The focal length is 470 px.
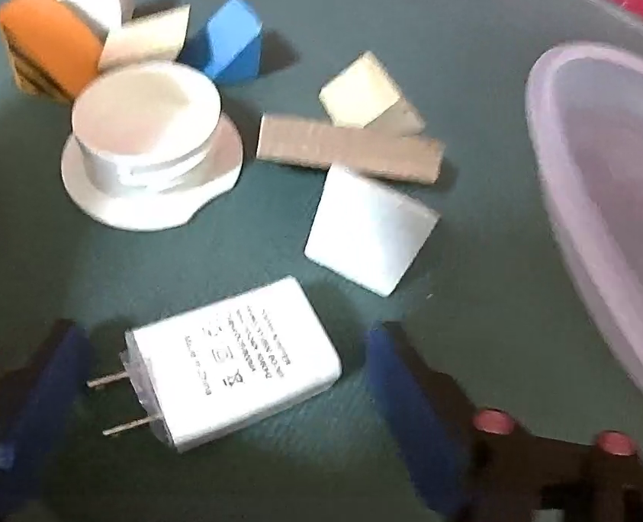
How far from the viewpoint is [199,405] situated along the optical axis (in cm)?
9.6

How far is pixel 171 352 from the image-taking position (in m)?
0.100

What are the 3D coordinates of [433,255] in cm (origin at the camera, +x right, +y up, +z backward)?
(3.9, 0.1, -15.9)

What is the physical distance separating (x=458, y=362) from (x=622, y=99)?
0.193 m

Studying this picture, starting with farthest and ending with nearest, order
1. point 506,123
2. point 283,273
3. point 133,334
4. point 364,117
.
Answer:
point 506,123 → point 364,117 → point 283,273 → point 133,334

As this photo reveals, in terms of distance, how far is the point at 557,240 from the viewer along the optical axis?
16.8 centimetres

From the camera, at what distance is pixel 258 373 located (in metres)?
0.103

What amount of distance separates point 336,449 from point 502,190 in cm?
12.3

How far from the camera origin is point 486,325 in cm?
14.7

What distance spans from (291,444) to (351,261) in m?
0.055

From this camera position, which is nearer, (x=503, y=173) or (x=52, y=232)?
(x=52, y=232)

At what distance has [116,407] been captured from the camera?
110 mm

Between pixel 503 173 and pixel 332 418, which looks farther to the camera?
pixel 503 173

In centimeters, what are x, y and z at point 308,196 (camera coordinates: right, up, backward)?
(-0.4, 2.2, -16.1)

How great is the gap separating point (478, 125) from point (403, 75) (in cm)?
4.4

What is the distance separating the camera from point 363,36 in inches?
8.97

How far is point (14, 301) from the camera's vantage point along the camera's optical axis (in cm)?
11.7

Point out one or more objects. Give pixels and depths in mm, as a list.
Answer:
- white charger (233, 382): 101 mm
